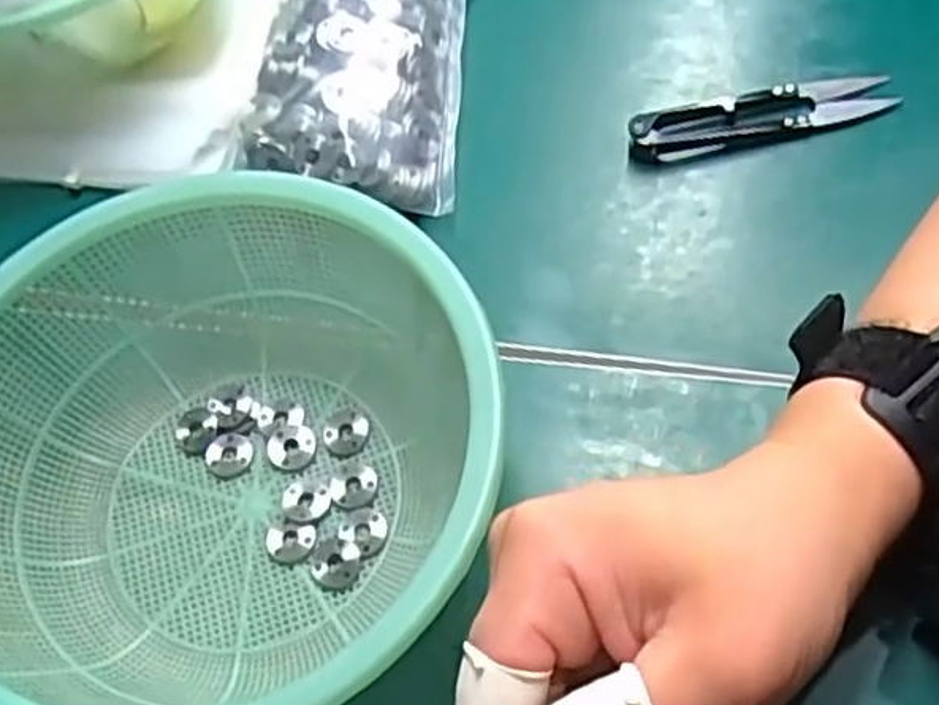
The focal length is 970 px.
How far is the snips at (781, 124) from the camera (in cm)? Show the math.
Endpoints: (628, 150), (896, 95)
True size: about 10.9 cm
Apparent size = sqrt((896 - 628)^2 + (150 - 95)^2) = 274 px
Distance = focal length * true size / apparent size = 970 * 10.9 / 274 = 38.6 cm
